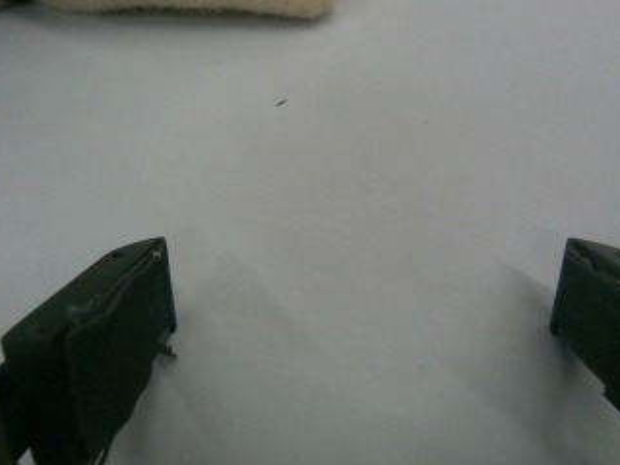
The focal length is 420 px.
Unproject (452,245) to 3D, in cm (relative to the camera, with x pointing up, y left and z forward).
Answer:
(-0.3, -3.7, 10.9)

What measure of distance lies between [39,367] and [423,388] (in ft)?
0.24

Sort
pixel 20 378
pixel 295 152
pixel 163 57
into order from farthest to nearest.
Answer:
pixel 163 57, pixel 295 152, pixel 20 378

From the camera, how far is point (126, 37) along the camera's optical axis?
150 millimetres

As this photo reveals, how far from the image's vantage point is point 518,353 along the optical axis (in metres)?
0.10

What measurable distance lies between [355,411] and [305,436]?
1.2cm

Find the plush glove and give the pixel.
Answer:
(188, 6)

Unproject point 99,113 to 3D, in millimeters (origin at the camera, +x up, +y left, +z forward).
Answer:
(37, 65, 134)

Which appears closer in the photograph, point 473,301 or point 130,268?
point 130,268

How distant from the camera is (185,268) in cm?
10.8

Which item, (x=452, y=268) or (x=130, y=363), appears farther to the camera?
(x=452, y=268)

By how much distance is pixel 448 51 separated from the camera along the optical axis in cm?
14.2

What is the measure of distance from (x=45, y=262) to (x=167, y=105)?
0.191 feet

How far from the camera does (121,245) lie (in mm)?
111

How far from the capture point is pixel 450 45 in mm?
144

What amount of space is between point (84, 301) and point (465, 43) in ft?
0.47

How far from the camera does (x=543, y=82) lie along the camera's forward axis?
0.14 metres

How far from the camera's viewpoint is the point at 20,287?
10.7 cm
